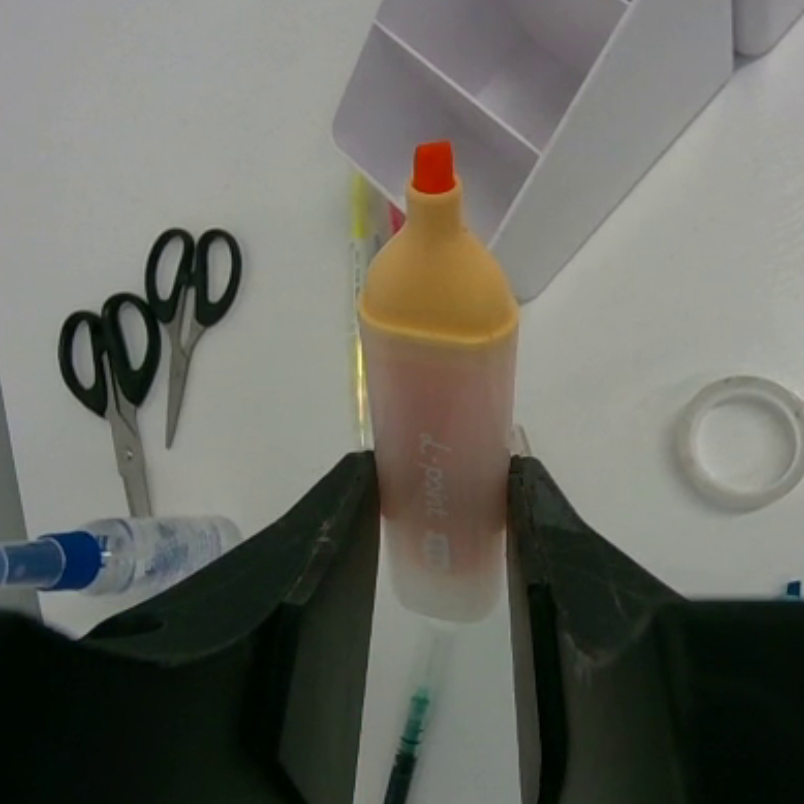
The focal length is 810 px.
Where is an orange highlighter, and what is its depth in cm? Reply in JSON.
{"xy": [437, 298], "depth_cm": 10.9}
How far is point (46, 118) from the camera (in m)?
0.48
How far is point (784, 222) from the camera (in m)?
0.33
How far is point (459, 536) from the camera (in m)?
0.14
